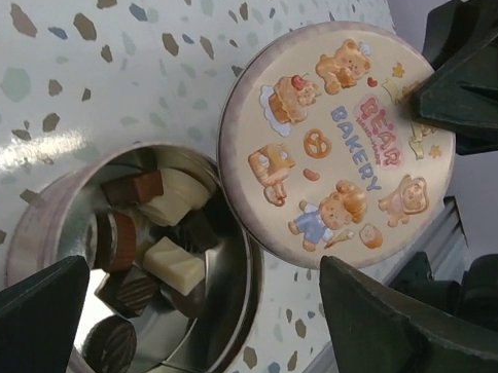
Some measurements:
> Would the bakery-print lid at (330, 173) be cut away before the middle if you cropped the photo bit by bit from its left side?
No
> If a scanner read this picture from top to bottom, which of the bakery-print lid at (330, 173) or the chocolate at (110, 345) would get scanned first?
The bakery-print lid
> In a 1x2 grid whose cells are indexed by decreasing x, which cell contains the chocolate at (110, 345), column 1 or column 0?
Column 1
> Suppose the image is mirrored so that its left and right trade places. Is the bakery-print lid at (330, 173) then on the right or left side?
Left
